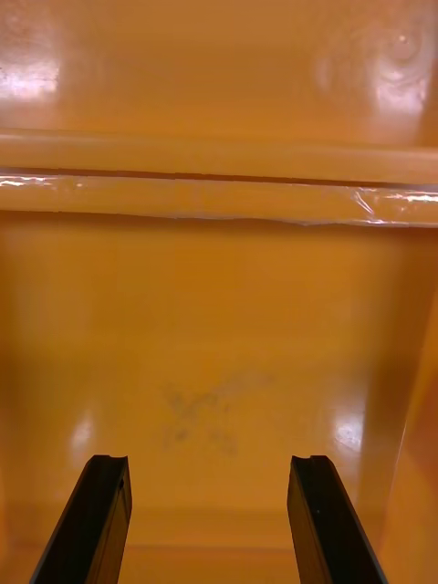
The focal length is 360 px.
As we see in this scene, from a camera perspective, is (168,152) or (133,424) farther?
(133,424)

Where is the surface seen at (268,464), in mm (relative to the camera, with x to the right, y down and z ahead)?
(43, 130, 269)

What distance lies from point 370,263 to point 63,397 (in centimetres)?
22.6

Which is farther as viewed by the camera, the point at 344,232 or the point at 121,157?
the point at 344,232

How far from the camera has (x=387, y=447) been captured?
0.870ft

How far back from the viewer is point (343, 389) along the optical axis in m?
0.252

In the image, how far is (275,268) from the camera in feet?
0.747

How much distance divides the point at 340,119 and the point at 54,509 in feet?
1.116

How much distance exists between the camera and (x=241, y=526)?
28.4cm

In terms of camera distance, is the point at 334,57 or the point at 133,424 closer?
the point at 334,57

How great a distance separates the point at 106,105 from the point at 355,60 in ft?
0.458

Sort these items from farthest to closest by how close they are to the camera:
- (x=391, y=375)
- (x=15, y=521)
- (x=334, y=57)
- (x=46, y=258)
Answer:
(x=15, y=521), (x=391, y=375), (x=46, y=258), (x=334, y=57)

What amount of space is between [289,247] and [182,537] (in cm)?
24.4

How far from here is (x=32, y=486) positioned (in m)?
0.271

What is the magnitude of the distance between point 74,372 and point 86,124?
0.158 m

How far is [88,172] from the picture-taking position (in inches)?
5.90

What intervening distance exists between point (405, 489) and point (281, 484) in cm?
9.0

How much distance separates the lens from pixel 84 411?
254 mm

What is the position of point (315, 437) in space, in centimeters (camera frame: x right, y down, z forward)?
(7.6, 10.7, 26.2)

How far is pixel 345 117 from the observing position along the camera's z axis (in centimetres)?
20.4

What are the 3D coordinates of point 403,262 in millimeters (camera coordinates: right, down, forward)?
(122, -19, 227)

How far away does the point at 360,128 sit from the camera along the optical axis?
0.205 meters

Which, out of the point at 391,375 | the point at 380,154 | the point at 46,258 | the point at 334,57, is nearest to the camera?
the point at 380,154
